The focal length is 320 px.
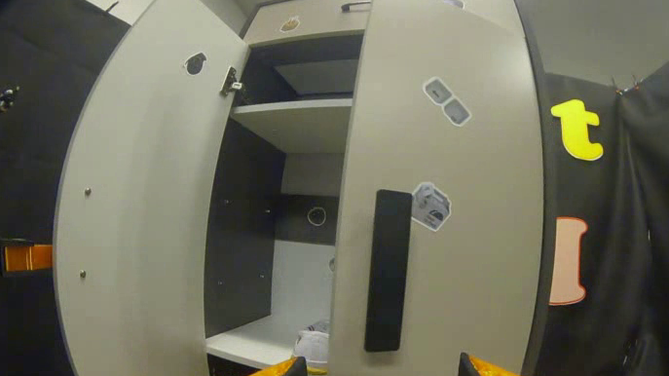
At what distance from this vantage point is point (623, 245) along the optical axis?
69.5 centimetres

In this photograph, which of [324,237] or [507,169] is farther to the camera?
[324,237]

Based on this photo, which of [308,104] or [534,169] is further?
[308,104]

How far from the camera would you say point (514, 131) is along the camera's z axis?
1.078ft

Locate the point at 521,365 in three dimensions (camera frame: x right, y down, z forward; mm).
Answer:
(217, 235, 262)

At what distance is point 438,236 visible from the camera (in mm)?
285

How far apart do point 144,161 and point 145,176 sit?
0.023 m

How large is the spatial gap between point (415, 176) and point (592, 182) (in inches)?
36.76

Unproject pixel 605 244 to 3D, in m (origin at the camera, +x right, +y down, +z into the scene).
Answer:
(0.897, 0.183, 0.734)

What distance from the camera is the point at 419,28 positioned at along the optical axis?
34.5 cm

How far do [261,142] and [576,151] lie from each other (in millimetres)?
996

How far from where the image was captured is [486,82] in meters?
0.339

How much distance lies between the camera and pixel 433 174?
300mm

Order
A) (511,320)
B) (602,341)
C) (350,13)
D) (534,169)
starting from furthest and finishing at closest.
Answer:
(602,341) → (350,13) → (534,169) → (511,320)

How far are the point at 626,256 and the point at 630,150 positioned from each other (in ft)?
1.470

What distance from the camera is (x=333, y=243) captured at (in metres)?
0.682

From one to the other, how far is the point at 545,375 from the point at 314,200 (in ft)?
3.322

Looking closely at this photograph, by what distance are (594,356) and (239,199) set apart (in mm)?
1226

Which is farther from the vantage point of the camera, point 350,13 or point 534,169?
point 350,13

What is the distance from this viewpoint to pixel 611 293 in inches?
26.70

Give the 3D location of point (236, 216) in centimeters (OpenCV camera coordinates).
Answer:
(-18.8, 5.7, 57.0)

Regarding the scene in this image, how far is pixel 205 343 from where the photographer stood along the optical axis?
0.429 m

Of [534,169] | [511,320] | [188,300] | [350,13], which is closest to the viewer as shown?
[511,320]
